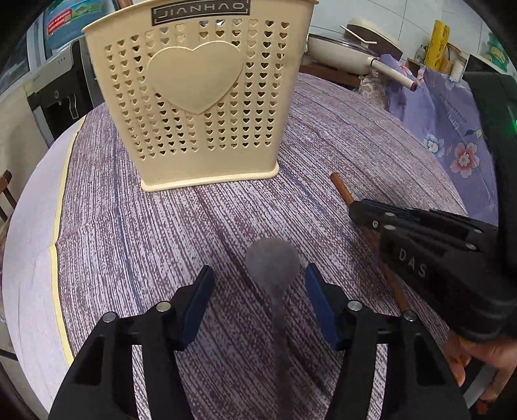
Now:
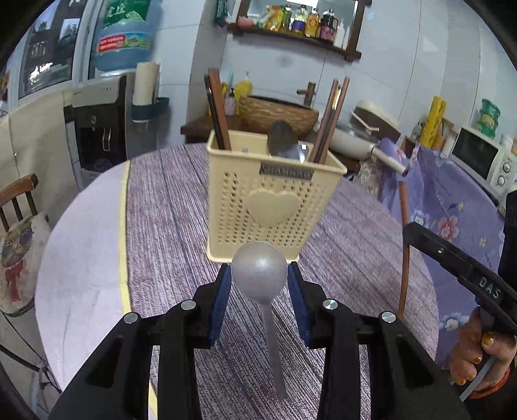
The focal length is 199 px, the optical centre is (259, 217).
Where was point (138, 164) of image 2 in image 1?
[93, 114]
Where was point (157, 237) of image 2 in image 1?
[92, 179]
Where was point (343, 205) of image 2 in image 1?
[343, 110]
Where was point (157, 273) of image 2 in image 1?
[83, 223]
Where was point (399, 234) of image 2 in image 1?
[419, 147]
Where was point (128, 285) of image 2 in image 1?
[56, 247]
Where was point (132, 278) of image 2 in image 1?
[61, 237]
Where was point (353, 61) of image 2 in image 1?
out of view
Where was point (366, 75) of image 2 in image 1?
out of view
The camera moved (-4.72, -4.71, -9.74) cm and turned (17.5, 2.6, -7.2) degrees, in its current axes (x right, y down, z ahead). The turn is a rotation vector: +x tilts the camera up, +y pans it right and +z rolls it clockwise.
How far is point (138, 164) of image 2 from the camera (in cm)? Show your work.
Match in image 1: (93, 114)
Lens distortion: too large to triangulate
Depth by eye: about 41.3 cm
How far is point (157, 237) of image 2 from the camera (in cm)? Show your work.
Match in image 1: (92, 179)
Lens distortion: too large to triangulate
Depth by eye: about 26.4 cm
